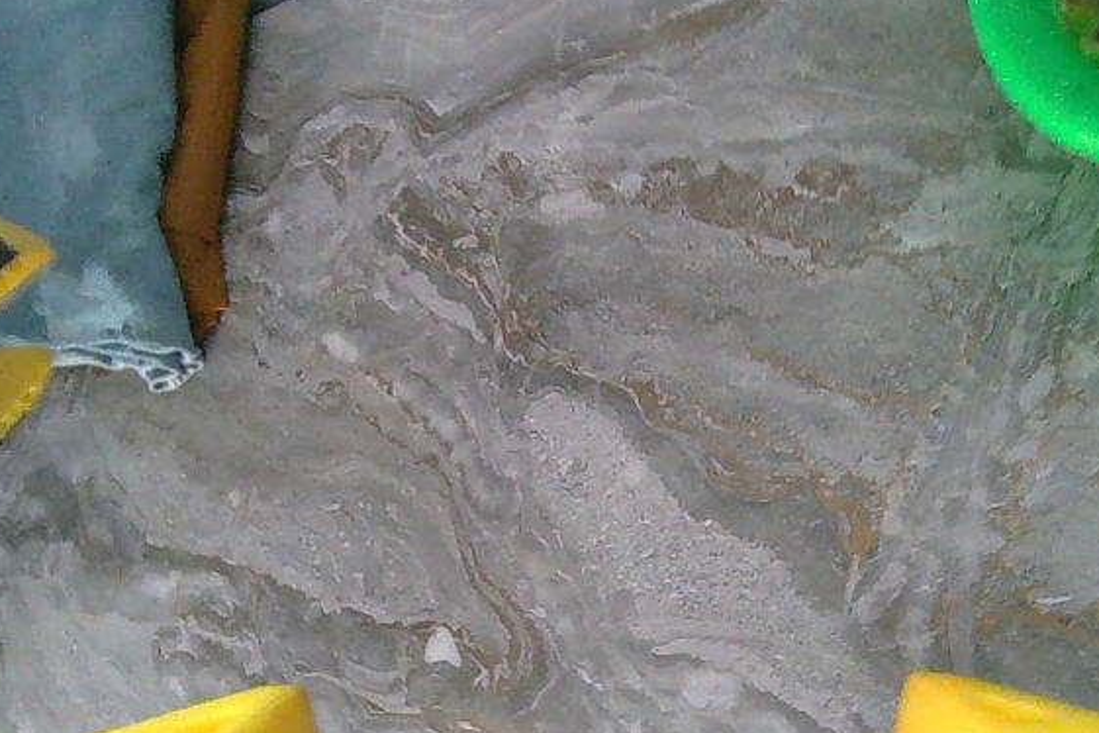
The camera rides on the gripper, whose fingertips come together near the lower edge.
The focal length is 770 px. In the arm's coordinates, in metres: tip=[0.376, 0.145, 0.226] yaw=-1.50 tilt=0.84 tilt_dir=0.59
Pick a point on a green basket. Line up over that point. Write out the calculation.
Green basket: at (1062, 93)
Going straight down, the gripper lands at: (889, 656)
Offset right in the image ≈ 0.072 m
Offset up in the image ≈ 0.135 m
Image right, in the arm's axes = (cos(yaw), sin(yaw)) = (cos(-1.50), sin(-1.50)) = (0.071, -0.997)
Image up, in the arm's axes = (-sin(yaw), cos(yaw)) = (0.997, 0.071)
Move = offset right * image right + offset up * image up = 0.072 * (0.071, -0.997) + 0.135 * (0.997, 0.071) = (0.140, -0.062) m
New position = tip + move = (0.376, 0.145) + (0.140, -0.062) = (0.516, 0.083) m
Length of the move = sqrt(0.140^2 + (-0.062)^2) = 0.153 m
Lined up to begin with (within 0.02 m)? 0.153 >= 0.02, so no
